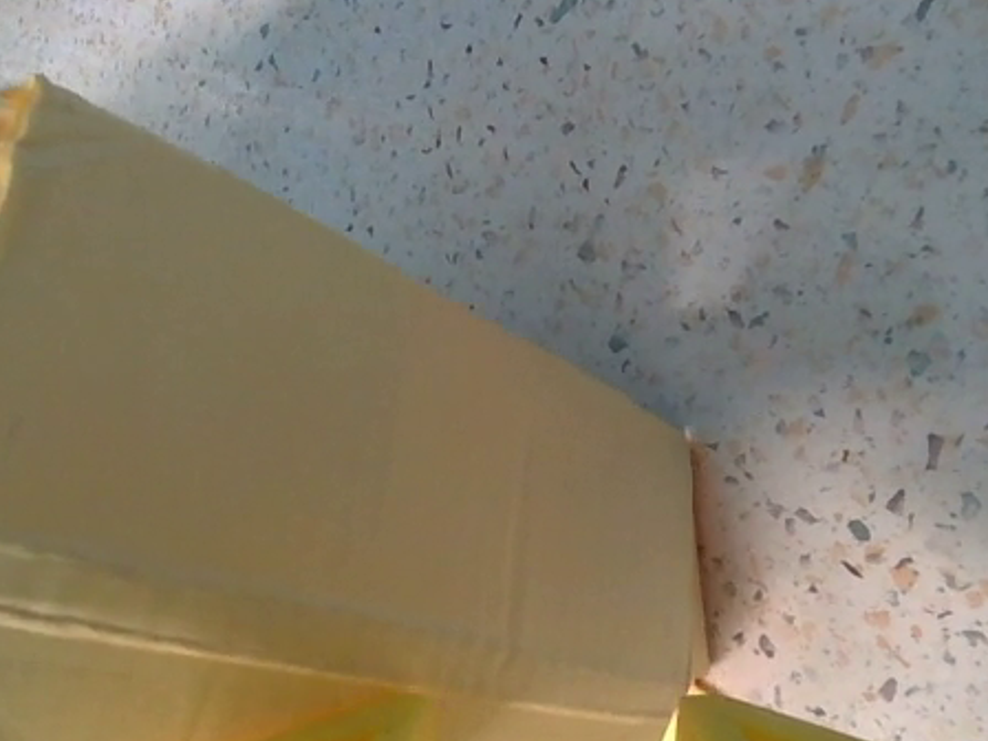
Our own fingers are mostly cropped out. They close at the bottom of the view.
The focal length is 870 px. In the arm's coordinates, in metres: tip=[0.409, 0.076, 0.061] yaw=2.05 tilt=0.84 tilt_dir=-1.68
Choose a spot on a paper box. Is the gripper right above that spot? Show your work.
Paper box: at (208, 479)
Going straight down, the gripper lands at: (784, 636)
Gap right in the image ≈ -0.012 m
Gap up in the image ≈ 0.030 m
Image right, in the arm's axes = (cos(yaw), sin(yaw)) = (cos(2.05), sin(2.05)) = (-0.461, 0.887)
Image up, in the arm's axes = (-sin(yaw), cos(yaw)) = (-0.887, -0.461)
Move = gap right × image right + gap up × image up = -0.012 × (-0.461, 0.887) + 0.030 × (-0.887, -0.461) = (-0.021, -0.024) m
Goal = tip + move = (0.409, 0.076) + (-0.021, -0.024) = (0.388, 0.052) m
Length of the move = √((-0.021)² + (-0.024)²) = 0.032 m
Lined up (within 0.02 m)? 0.032 ≥ 0.02, so no
